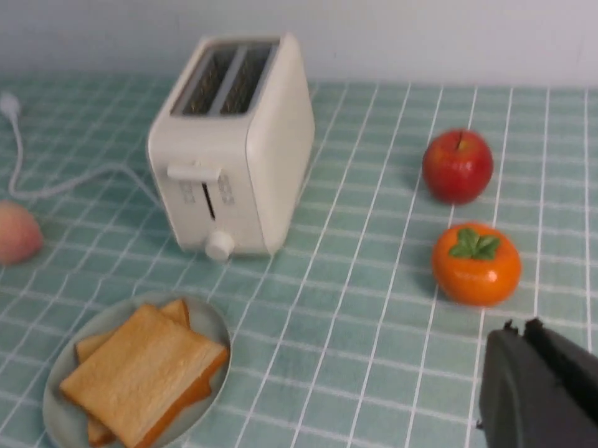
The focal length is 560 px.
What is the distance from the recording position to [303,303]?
60.8 cm

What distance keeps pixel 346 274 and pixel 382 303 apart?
0.057 m

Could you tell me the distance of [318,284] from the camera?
624 mm

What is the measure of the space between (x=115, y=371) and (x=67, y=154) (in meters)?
0.491

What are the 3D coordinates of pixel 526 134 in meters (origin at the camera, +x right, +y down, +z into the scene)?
(0.299, -0.118, 0.746)

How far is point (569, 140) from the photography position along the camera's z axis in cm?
72.2

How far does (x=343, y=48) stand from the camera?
2.844ft

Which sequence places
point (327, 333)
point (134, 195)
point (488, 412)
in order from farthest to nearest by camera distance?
point (134, 195) > point (327, 333) > point (488, 412)

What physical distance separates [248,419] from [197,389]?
0.055 meters

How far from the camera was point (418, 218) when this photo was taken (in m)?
0.672

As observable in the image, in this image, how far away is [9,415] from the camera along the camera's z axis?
1.848ft

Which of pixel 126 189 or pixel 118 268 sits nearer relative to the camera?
pixel 118 268

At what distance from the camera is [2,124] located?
100.5 cm

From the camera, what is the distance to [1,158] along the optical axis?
926mm

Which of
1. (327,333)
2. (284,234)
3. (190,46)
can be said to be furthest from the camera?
(190,46)

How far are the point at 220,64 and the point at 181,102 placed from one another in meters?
0.091

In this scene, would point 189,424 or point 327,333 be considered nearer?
point 189,424

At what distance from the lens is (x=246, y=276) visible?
648mm

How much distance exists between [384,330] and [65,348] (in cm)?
33.3

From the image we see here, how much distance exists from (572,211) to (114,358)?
0.512 meters

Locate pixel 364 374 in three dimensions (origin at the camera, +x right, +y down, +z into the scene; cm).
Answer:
(6.2, 14.3, 53.3)

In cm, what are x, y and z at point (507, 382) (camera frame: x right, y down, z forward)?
(3.3, 2.5, 9.0)

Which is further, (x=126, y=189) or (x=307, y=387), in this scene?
(x=126, y=189)
